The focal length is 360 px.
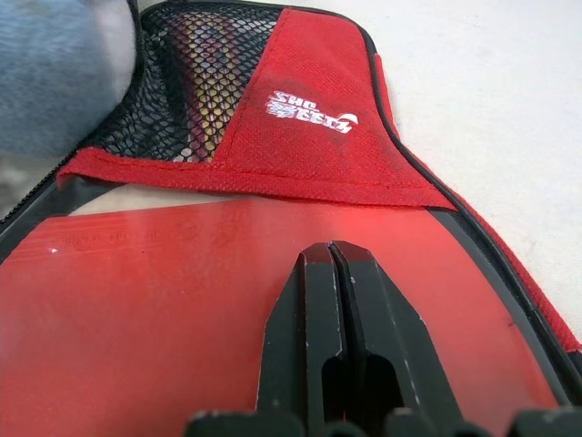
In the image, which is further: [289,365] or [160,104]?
[160,104]

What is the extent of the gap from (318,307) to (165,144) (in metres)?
0.09

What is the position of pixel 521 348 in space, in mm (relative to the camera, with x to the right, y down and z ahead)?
(64, 35, 97)

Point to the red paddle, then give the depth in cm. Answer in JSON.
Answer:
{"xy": [183, 299], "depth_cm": 9.9}

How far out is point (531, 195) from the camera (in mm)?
158

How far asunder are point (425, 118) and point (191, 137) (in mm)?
120

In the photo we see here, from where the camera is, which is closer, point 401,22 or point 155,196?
point 155,196

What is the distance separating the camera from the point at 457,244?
0.12 m

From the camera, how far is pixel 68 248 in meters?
0.10

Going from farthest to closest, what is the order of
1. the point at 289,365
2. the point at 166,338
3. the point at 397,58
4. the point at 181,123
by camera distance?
the point at 397,58
the point at 181,123
the point at 166,338
the point at 289,365

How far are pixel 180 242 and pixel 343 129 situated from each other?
0.07 meters

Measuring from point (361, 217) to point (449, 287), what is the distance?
0.03 m

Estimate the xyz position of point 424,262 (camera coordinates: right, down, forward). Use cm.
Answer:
(4.3, 1.3, 11.1)

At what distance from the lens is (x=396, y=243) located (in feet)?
0.38

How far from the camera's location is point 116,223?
0.11 meters

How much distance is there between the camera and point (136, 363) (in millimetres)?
89

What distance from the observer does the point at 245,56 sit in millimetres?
155

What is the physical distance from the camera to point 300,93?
0.14 m
